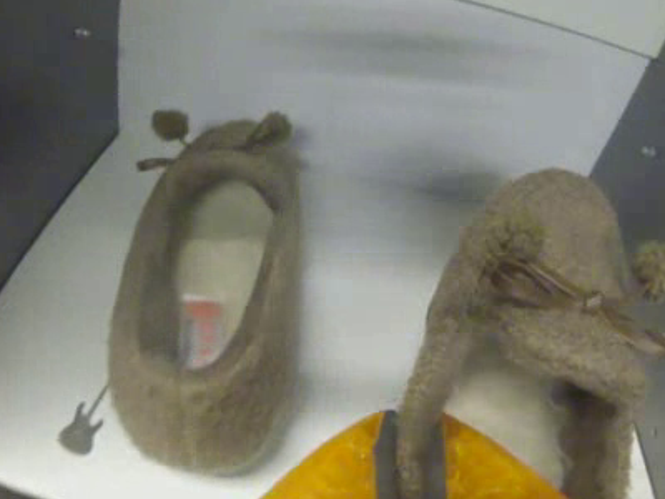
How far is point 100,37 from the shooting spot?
0.982 feet

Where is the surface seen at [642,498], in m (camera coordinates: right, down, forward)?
(0.152, 0.154, 0.222)

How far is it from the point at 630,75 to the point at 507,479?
0.307 m

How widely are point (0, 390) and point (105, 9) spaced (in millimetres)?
254

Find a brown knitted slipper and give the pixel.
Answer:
(539,286)

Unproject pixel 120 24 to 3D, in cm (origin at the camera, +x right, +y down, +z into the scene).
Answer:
(-14.8, -16.6, 31.7)

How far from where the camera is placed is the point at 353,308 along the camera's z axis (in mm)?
288

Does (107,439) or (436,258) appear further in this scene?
(436,258)

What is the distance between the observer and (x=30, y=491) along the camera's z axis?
0.178m

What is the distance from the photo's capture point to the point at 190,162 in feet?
0.845

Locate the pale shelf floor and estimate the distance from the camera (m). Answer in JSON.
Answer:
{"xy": [356, 137], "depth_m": 0.362}

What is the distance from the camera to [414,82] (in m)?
0.325

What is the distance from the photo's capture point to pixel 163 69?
34.0cm

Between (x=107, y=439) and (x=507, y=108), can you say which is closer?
(x=107, y=439)

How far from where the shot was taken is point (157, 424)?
0.172 meters

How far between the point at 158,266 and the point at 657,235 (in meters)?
0.259

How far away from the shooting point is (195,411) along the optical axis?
0.167 metres

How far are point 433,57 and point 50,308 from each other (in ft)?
0.896

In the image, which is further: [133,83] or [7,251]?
[133,83]
